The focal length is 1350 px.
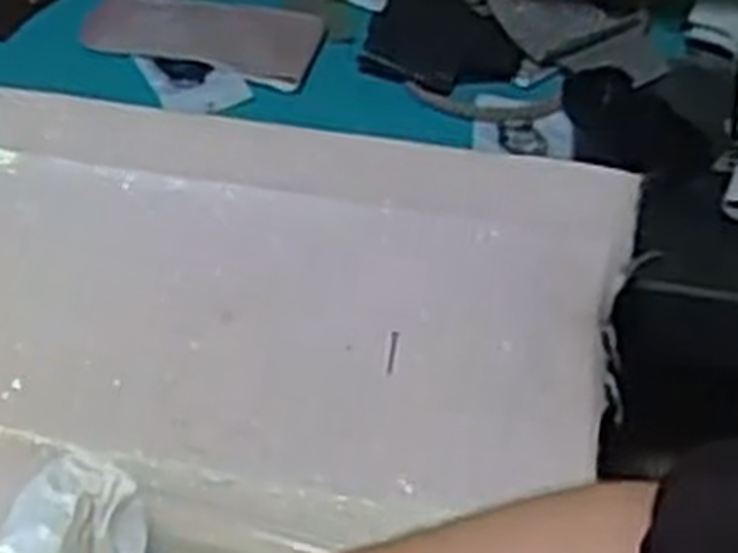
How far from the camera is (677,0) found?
3.460 ft

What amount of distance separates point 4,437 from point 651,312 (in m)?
0.429

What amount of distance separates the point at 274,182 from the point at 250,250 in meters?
0.048

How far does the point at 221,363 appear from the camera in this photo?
2.338 feet

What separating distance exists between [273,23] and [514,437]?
483 mm

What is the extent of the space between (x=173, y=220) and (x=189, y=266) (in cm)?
3.3

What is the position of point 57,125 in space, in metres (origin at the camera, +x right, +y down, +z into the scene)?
(-0.186, -0.089, 0.789)

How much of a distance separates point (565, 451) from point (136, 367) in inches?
8.63

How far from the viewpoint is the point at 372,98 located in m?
1.028

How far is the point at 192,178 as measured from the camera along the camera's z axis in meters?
0.773

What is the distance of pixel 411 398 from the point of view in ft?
2.341

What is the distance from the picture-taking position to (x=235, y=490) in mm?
676

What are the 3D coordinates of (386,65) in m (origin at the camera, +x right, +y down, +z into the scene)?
(0.012, -0.161, 1.039)

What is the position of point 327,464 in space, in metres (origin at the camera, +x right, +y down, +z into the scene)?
(-0.022, 0.091, 0.681)

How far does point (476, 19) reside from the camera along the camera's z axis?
1.045 metres

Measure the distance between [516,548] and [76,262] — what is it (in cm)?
39.8

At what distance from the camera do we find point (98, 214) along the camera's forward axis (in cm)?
76.0

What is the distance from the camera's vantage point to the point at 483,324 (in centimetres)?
74.3
